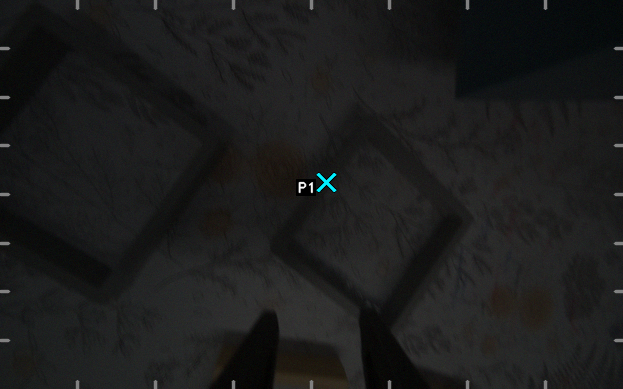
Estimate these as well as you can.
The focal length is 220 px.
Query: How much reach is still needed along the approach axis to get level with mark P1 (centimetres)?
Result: About 7.2 cm.
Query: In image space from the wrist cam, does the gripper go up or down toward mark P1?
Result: Up.
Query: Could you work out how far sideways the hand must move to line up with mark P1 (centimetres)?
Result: Right: 0.8 cm.
